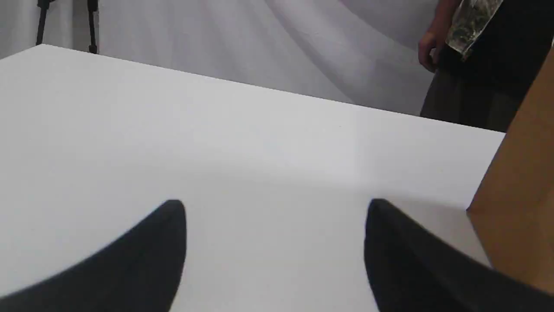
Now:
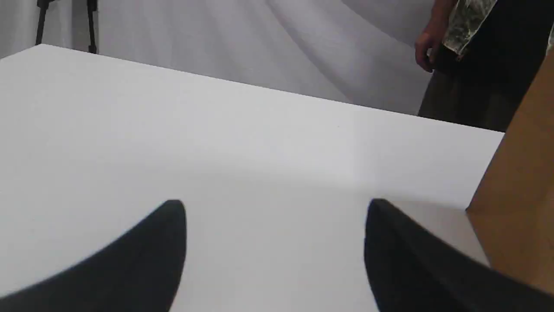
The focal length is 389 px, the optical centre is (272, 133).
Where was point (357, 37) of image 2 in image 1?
[358, 36]
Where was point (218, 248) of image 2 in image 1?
[220, 252]
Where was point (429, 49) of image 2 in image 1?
[432, 49]
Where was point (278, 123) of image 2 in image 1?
[279, 124]
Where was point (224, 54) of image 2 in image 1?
[225, 54]
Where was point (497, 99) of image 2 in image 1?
[499, 99]
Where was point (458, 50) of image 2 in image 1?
[462, 50]
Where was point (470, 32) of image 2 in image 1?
[475, 32]
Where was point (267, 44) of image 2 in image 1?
[268, 44]
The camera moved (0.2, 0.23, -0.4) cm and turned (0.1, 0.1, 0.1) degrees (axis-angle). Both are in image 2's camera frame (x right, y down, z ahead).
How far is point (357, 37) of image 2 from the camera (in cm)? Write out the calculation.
Same point in image 1: (358, 36)
Lens distortion: small
With the camera's turn undone = (358, 36) rotated by (-0.1, -0.1, -0.1) degrees = (357, 37)
Parallax in x = 357 - 357 = 0 px, too small to triangulate
Depth by eye ≈ 124.5 cm
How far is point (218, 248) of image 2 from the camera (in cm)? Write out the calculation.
Same point in image 1: (220, 252)
Lens distortion: small
With the camera's turn undone = (220, 252) rotated by (-0.1, -0.1, -0.1) degrees = (219, 253)
Parallax in y = 253 - 248 = 5 px, too small to triangulate
Depth by eye ≈ 32.8 cm
